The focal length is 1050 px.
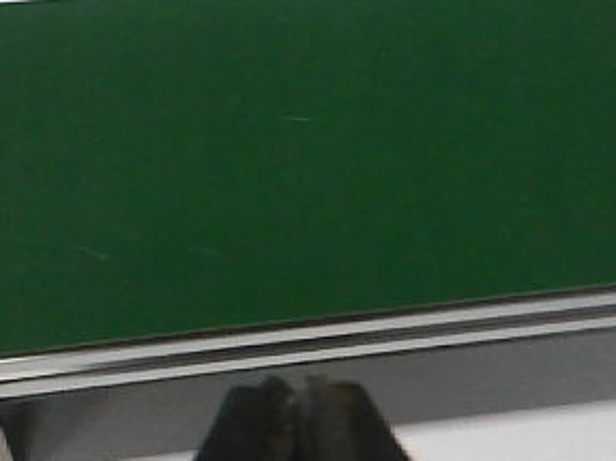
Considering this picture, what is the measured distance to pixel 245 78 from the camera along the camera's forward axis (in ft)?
1.204

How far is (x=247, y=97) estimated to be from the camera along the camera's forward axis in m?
0.361

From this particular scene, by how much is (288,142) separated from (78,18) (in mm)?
96

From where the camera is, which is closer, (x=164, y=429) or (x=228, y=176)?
(x=228, y=176)

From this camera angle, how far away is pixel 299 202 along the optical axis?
33.3cm

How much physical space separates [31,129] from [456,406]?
174 mm

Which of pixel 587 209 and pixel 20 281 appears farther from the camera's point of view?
pixel 587 209

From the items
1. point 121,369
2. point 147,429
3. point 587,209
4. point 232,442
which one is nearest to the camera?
point 232,442

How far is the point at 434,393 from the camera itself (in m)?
0.377

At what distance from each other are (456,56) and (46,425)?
19.2cm

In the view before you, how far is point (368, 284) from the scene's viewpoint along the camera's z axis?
31.5 cm

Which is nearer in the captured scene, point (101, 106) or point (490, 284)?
point (490, 284)

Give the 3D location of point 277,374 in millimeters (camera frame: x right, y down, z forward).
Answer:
(-11, 51, 376)

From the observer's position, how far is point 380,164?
0.345 m

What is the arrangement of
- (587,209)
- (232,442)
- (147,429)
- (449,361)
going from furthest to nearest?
(449,361)
(147,429)
(587,209)
(232,442)

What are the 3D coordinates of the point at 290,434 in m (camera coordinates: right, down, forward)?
(-0.002, 0.019, 0.098)

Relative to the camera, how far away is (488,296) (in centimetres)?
31.4

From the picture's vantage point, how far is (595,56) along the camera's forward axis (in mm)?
381

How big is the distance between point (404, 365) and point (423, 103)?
0.095 metres

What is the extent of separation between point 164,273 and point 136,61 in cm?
9.3

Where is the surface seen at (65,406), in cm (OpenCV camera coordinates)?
(-8.4, 6.1, 36.6)

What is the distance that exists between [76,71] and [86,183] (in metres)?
0.052

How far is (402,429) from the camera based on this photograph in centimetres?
36.8
